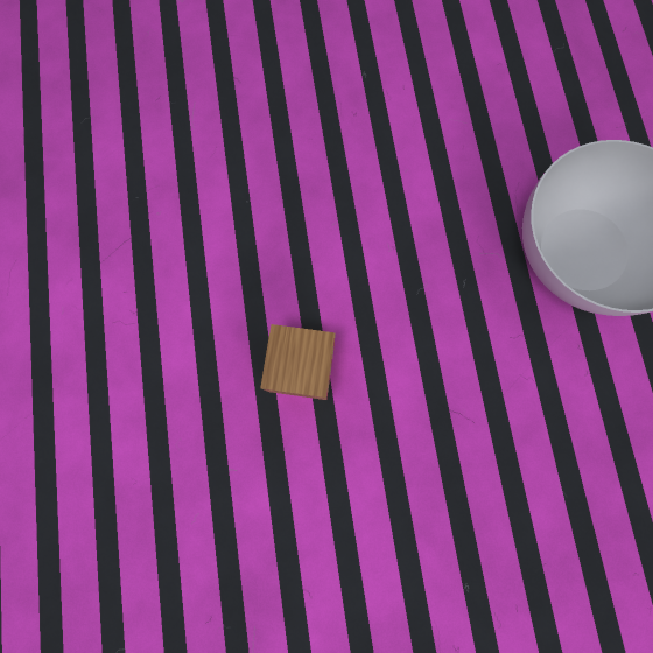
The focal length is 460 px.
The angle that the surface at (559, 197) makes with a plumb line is 47 deg.
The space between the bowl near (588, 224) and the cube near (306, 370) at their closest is 0.12 metres.
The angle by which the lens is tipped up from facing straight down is 11 deg.
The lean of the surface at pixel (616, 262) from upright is 90 deg.
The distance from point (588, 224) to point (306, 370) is 0.21 metres.
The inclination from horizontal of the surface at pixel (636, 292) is 46 deg.
